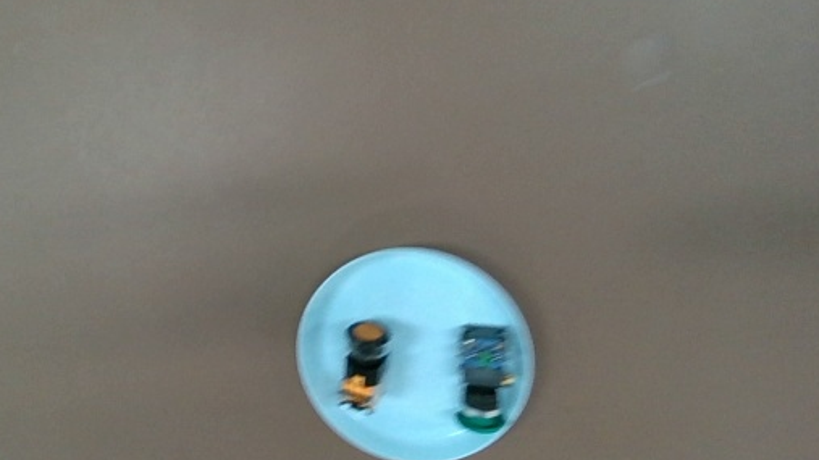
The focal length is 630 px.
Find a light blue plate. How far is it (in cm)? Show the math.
Location: (425, 292)
Edge pixels: (298, 355), (533, 355)
Apparent span = 533 - 298 = 235 px
Actual span ~ 18.6 cm
Depth = focal length * actual span / apparent span = 630 * 18.6 / 235 = 49.9 cm
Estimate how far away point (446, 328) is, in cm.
49.3
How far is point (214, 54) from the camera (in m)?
0.491
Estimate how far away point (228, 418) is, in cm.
57.4
